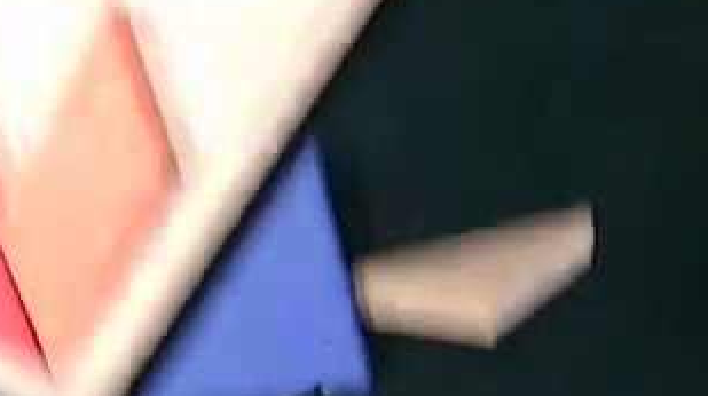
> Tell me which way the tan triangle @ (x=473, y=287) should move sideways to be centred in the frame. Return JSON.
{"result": "left"}
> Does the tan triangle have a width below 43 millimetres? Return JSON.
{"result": true}
